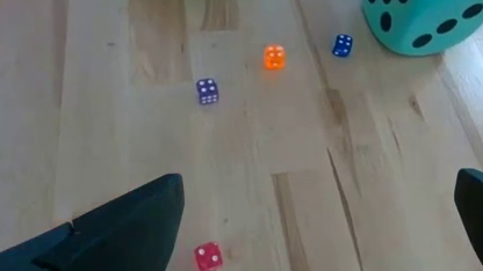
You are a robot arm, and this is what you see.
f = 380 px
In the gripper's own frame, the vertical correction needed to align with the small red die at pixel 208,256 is 86 mm down.
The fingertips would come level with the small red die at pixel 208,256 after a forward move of 77 mm.
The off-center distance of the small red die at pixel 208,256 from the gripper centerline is 58 mm left.
